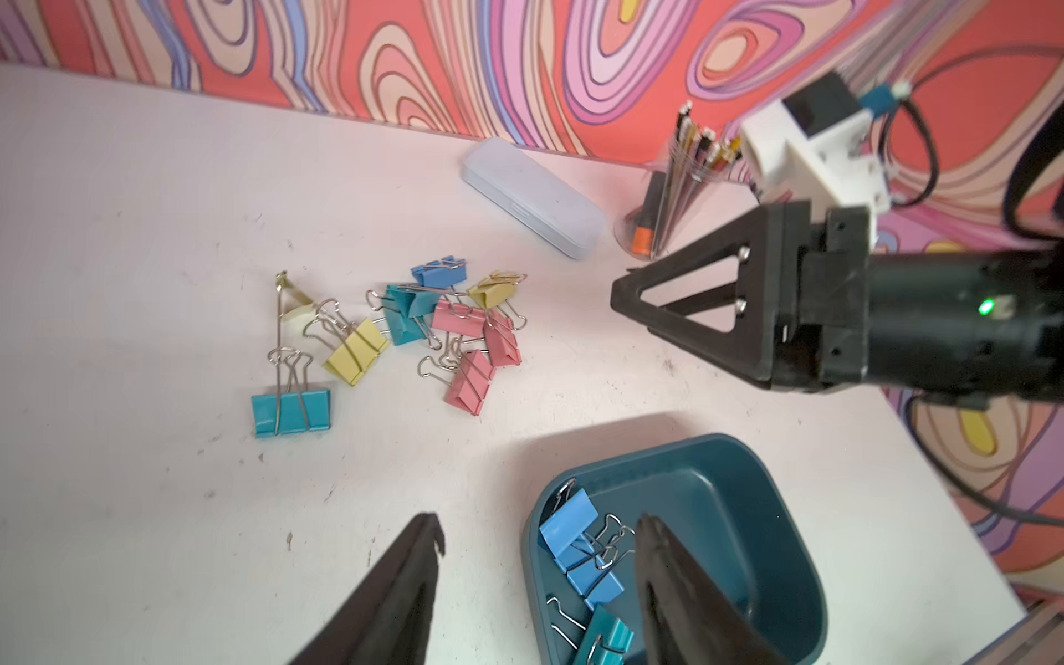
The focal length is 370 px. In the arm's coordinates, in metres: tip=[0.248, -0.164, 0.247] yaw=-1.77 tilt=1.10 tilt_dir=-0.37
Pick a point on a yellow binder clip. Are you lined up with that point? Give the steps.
Yellow binder clip: at (360, 344)
Where the gripper would land if it went straight down: (430, 579)
Error right in the picture ~ -0.090 m
Error up in the picture ~ 0.166 m
Picture right, in the arm's axes = (cos(yaw), sin(yaw)) = (cos(-1.77), sin(-1.77)) = (-0.198, -0.980)
Picture up, in the arm's axes = (-sin(yaw), cos(yaw)) = (0.980, -0.198)
Move = error right * picture right + error up * picture up = -0.090 * (-0.198, -0.980) + 0.166 * (0.980, -0.198) = (0.181, 0.055) m
Target = tip + move = (0.248, -0.164) + (0.181, 0.055) = (0.429, -0.109) m
Distance to move = sqrt(0.181**2 + 0.055**2) = 0.189 m
Lined up (within 0.02 m)? 0.189 >= 0.02, so no
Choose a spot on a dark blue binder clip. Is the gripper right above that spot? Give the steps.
Dark blue binder clip: at (441, 273)
Where the gripper would land if it went straight down: (430, 579)
Error right in the picture ~ -0.032 m (as if seen from straight overhead; perspective puts the point's pixel right of the landing spot)
Error up in the picture ~ 0.258 m
Picture right, in the arm's axes = (cos(yaw), sin(yaw)) = (cos(-1.77), sin(-1.77)) = (-0.198, -0.980)
Picture up, in the arm's axes = (-sin(yaw), cos(yaw)) = (0.980, -0.198)
Move = error right * picture right + error up * picture up = -0.032 * (-0.198, -0.980) + 0.258 * (0.980, -0.198) = (0.259, -0.020) m
Target = tip + move = (0.248, -0.164) + (0.259, -0.020) = (0.507, -0.184) m
Distance to move = sqrt(0.259**2 + (-0.020)**2) = 0.260 m
Lined up (within 0.02 m)? 0.260 >= 0.02, so no
